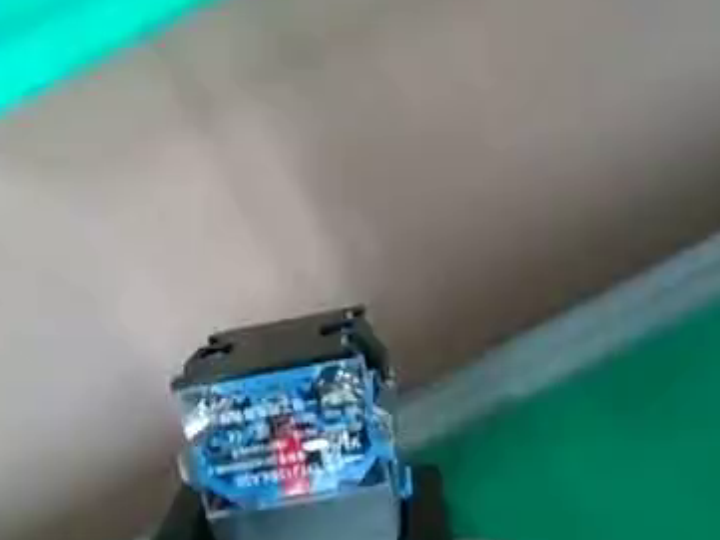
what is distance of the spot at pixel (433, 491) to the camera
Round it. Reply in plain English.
From the lens, the spot at pixel (433, 491) is about 14 cm away.

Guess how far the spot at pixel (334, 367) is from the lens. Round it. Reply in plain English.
From the viewpoint of this photo, the spot at pixel (334, 367) is 13 cm away.

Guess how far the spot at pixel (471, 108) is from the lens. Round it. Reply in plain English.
The z-distance from the camera to the spot at pixel (471, 108) is 23 cm.

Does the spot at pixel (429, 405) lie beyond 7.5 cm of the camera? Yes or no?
yes

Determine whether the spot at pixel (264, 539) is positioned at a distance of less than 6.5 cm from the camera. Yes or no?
no

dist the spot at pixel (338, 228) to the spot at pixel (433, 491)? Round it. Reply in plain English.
From the spot at pixel (338, 228) to the spot at pixel (433, 491) it is 11 cm.

